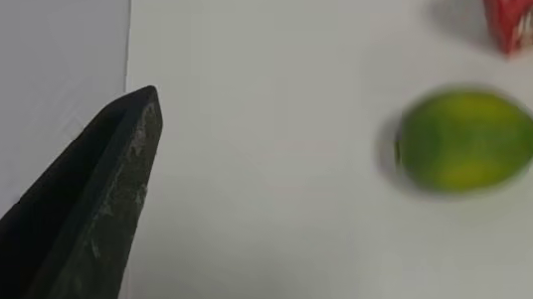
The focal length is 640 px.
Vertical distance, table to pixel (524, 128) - 0.05 m
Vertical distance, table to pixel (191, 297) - 0.00 m
